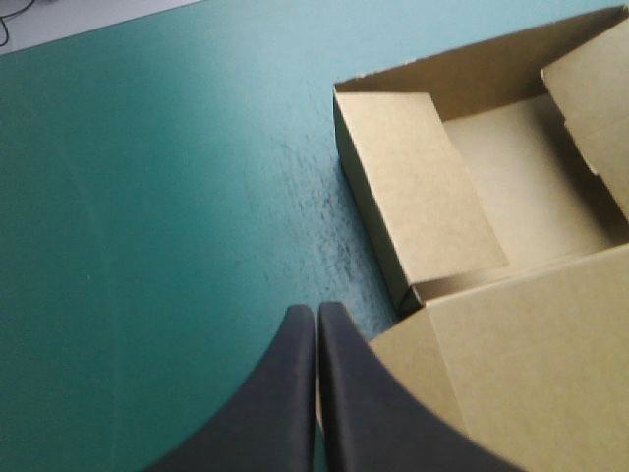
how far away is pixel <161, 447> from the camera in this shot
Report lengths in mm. 411 mm
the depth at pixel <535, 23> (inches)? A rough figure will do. 23 in
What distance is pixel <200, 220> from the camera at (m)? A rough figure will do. 0.50 m
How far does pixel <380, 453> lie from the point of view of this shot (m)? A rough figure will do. 0.06 m
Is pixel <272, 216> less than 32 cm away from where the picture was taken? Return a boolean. false
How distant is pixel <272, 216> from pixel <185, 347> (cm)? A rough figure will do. 15 cm
